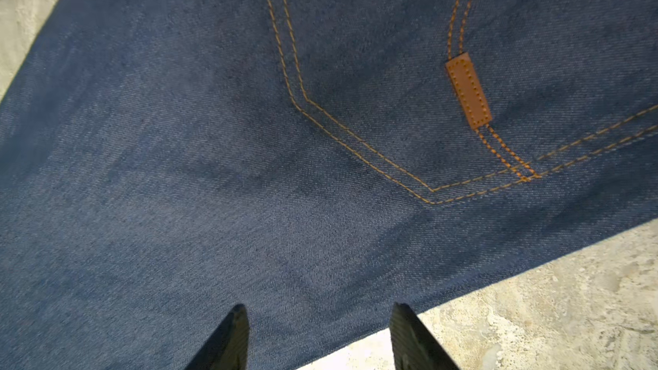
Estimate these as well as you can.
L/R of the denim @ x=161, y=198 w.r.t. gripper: Left.
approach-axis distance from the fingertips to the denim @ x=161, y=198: 78 millimeters.
